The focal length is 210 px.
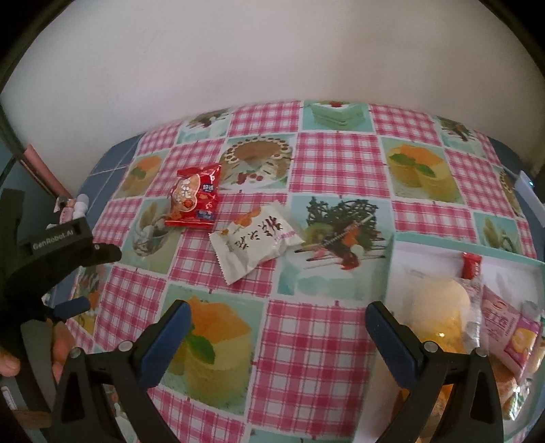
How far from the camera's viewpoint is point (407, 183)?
0.732ft

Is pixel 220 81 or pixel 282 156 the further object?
pixel 220 81

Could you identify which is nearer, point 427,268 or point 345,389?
point 345,389

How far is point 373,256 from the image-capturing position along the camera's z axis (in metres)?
0.19

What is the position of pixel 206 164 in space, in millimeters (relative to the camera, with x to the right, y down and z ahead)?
(-112, -121, 306)

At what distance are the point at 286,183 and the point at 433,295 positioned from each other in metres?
0.20

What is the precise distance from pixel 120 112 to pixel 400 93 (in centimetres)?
71.9

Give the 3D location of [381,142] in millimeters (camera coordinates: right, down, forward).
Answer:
(156, -144, 259)

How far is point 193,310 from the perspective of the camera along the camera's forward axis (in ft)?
0.64

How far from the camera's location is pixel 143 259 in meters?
0.24

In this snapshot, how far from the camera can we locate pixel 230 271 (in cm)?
19.9

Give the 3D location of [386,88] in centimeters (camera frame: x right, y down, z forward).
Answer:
(20.9, -29.0, 28.0)

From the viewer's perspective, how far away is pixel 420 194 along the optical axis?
0.697ft

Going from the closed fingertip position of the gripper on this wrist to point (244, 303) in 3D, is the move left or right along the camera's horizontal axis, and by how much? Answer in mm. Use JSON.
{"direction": "left", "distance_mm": 31}

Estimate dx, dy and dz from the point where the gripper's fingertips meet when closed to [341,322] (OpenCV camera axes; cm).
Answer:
(5.6, 3.6, 3.8)

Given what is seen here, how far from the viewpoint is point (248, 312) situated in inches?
7.33

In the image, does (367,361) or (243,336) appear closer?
(367,361)

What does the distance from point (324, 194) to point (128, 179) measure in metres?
0.39

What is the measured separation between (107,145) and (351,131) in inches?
30.82

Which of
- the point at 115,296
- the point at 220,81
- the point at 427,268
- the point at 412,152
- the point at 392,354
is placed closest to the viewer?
the point at 392,354

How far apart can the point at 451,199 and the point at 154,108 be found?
25.83 inches

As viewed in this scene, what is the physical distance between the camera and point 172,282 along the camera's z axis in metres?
0.22

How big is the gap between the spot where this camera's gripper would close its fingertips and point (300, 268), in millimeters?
74

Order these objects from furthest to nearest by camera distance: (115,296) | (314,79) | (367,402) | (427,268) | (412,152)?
1. (314,79)
2. (412,152)
3. (115,296)
4. (427,268)
5. (367,402)

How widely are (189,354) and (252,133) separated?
1.074 feet

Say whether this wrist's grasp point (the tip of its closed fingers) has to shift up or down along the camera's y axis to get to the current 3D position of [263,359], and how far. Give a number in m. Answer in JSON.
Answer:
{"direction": "down", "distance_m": 0.068}

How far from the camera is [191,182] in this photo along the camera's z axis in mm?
232
